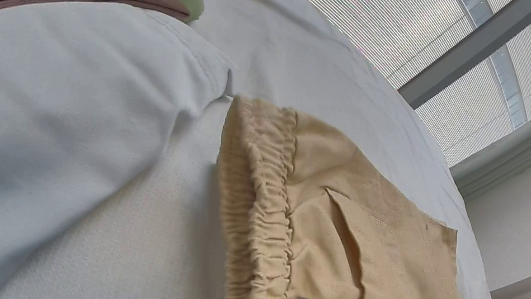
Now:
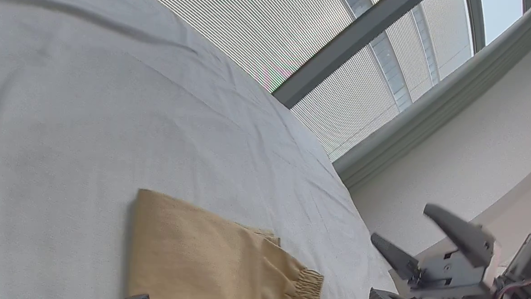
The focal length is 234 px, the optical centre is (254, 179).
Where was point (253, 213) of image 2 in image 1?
[422, 210]
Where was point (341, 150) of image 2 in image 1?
[458, 159]
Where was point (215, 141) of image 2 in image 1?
[390, 140]
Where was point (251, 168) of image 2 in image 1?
[413, 169]
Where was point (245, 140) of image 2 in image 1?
[403, 141]
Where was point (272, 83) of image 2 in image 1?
[399, 81]
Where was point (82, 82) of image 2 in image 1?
[304, 72]
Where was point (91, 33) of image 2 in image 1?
[286, 25]
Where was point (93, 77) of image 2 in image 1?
[309, 69]
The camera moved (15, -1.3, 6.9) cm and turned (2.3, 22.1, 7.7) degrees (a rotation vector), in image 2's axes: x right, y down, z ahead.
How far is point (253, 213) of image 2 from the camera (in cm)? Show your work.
In image 1: (422, 210)
Lens distortion: too large to triangulate
Depth by eye: about 37.9 cm
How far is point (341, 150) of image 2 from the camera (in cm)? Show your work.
In image 1: (458, 159)
Lens distortion: too large to triangulate
Depth by eye: about 176.4 cm
